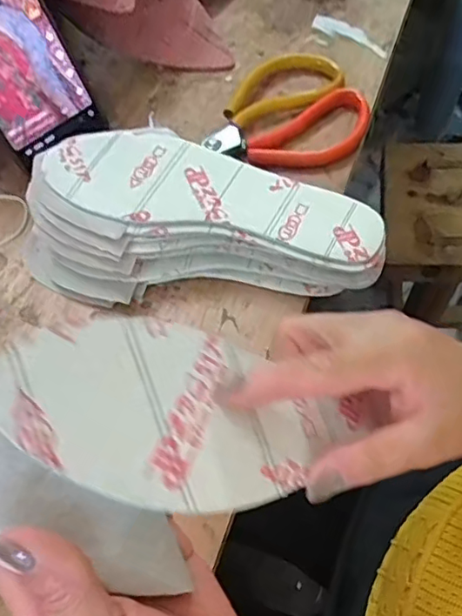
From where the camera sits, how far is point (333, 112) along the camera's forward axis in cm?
49.0

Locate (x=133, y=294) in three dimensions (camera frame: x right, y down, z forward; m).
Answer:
(-0.068, -0.004, 0.419)

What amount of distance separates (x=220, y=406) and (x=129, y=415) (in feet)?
0.130

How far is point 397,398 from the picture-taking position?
241 millimetres

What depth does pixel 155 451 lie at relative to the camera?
0.197 meters

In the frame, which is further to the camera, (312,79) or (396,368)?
(312,79)

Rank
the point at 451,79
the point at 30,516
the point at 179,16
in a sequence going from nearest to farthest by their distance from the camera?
the point at 30,516
the point at 179,16
the point at 451,79

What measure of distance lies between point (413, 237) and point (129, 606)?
65.1 cm

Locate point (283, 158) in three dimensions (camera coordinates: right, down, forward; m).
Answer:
(0.043, -0.107, 0.465)

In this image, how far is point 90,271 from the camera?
1.374ft

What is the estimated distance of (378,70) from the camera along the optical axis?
0.508 meters

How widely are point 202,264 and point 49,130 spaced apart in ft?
0.538

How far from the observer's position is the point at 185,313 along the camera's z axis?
1.355 feet

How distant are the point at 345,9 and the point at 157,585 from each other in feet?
1.680

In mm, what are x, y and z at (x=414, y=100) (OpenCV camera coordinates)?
(434, -459, 1407)

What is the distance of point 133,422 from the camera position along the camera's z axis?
198 mm

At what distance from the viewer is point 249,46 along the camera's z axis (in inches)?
21.27

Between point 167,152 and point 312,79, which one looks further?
point 312,79

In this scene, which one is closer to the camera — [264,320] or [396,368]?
[396,368]

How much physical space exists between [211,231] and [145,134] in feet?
0.304

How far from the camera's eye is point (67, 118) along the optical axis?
48.6 centimetres

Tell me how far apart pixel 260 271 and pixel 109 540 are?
24.3 centimetres

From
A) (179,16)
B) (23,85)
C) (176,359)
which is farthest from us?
(179,16)
